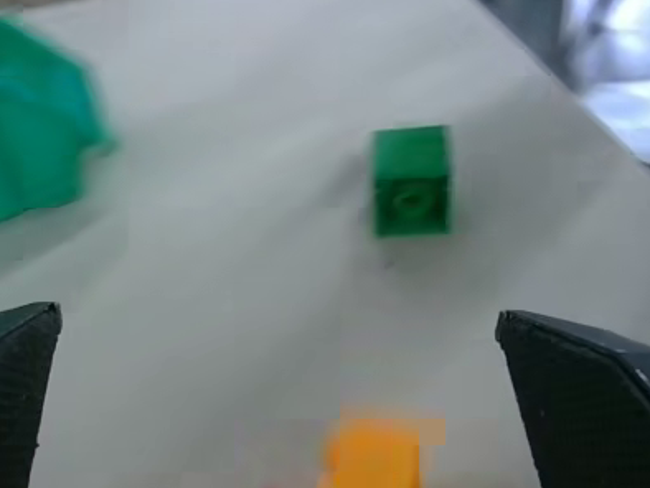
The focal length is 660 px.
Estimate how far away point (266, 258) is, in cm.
28.6
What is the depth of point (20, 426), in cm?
8.4
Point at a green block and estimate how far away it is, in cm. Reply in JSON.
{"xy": [411, 167], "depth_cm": 26.7}
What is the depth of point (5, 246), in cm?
34.2
